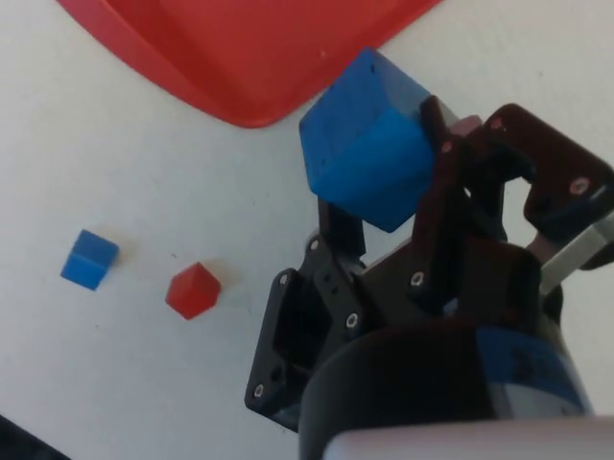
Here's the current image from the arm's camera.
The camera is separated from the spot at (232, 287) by 499 millimetres.
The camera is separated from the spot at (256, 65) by 376 millimetres.
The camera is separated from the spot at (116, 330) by 531 millimetres.
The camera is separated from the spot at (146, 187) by 438 millimetres.
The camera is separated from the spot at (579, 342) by 539 millimetres.
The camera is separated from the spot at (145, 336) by 537 millimetres.
